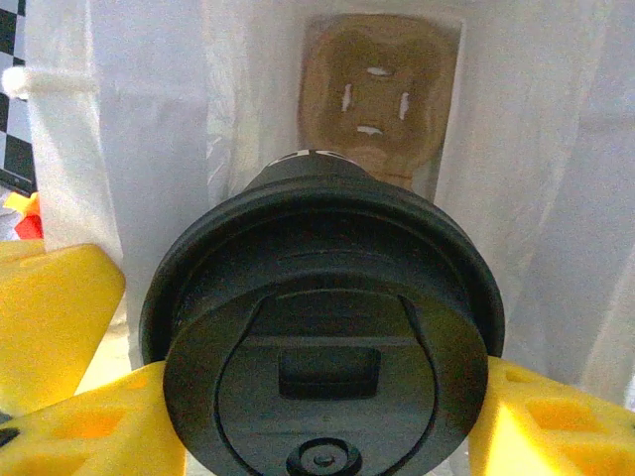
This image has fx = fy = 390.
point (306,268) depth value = 69 mm
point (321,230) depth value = 79 mm
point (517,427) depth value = 67 mm
